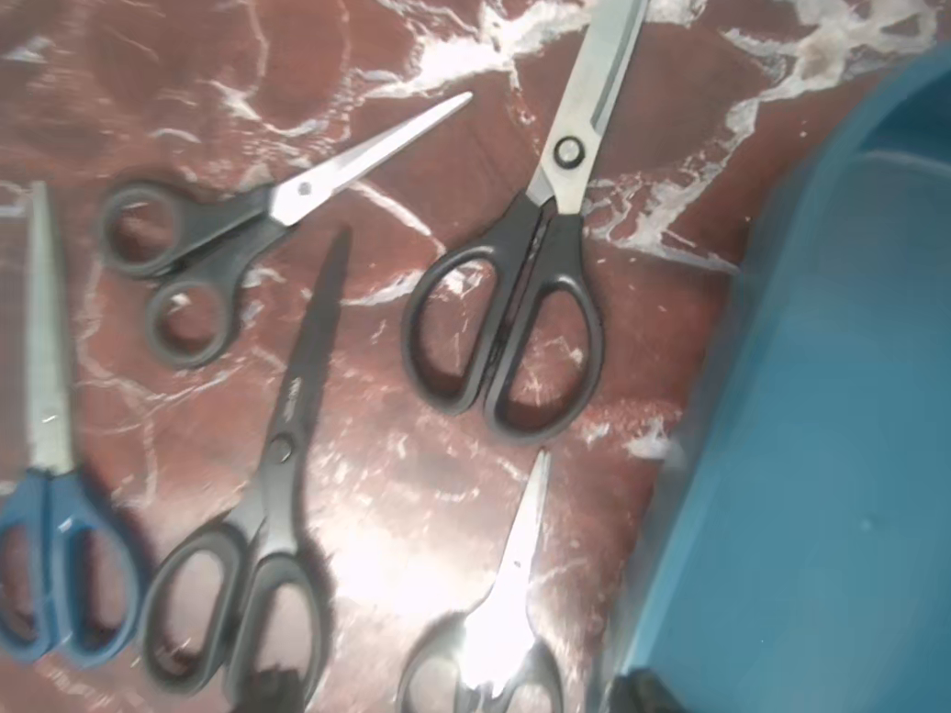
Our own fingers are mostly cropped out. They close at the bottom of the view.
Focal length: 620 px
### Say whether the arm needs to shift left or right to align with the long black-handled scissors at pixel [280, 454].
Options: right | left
left

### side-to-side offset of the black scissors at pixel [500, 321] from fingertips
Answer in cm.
Right 1.5 centimeters.

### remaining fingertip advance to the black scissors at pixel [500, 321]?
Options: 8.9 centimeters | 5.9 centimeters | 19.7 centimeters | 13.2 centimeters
13.2 centimeters

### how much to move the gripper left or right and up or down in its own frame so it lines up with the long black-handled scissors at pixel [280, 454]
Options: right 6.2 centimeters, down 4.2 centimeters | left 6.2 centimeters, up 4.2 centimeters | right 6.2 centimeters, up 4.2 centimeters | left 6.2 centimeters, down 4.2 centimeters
left 6.2 centimeters, down 4.2 centimeters

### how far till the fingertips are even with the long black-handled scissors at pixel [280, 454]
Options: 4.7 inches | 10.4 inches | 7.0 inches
4.7 inches

